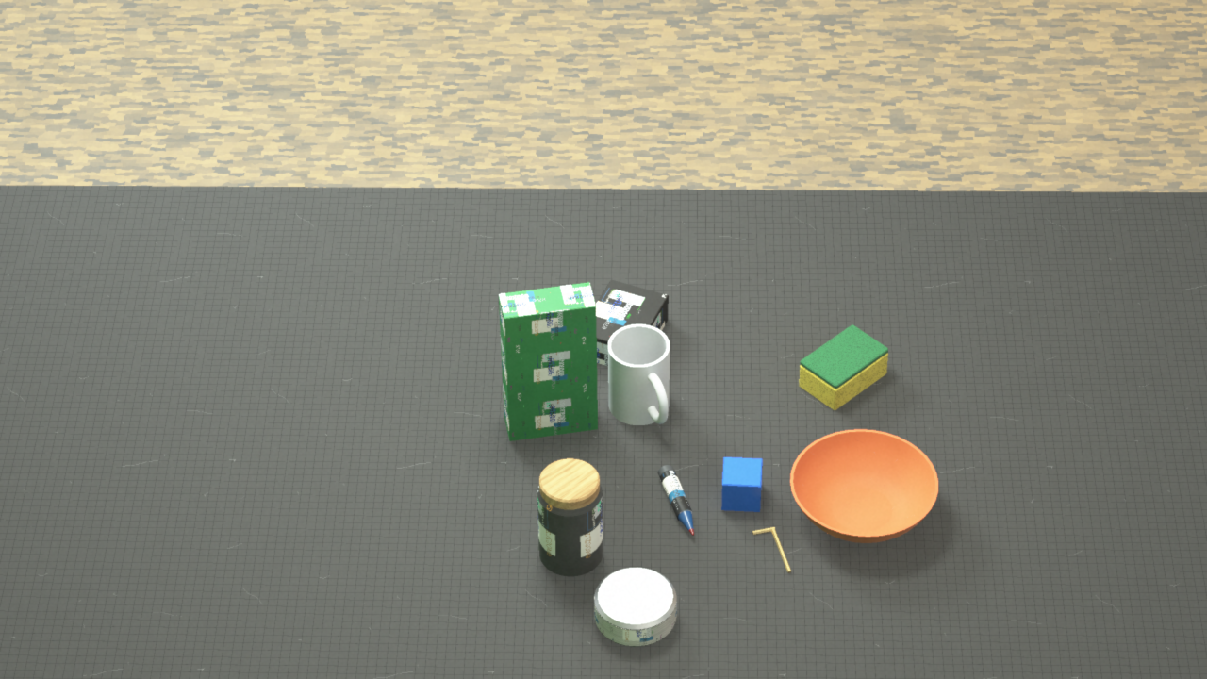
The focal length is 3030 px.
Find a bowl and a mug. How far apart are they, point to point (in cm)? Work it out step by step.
Bowl: pixel (864, 485), depth ≈ 327.5 cm
Mug: pixel (638, 375), depth ≈ 329.7 cm
Difference across the image ≈ 27.1 cm
Depth difference = 329.7 − 327.5 = 2.2 cm
Total distance = √(difference across the image² + depth difference²) = √(27.1² + 2.2²) = 27.2 cm
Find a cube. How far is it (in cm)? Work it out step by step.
Location: (741, 484)
Edges: (740, 510), (743, 458)
Size in the image = √((743 − 740)² + (510 − 458)²) = 52 px
Actual size ≈ 5.6 cm
Depth = focal length × actual size / size in the image = 3030 × 5.6 / 52 = 326.3 cm
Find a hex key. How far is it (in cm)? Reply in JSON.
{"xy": [778, 544], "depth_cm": 321.4}
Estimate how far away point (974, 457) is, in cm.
330.9
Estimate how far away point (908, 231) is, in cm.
357.9
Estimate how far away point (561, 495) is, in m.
3.11
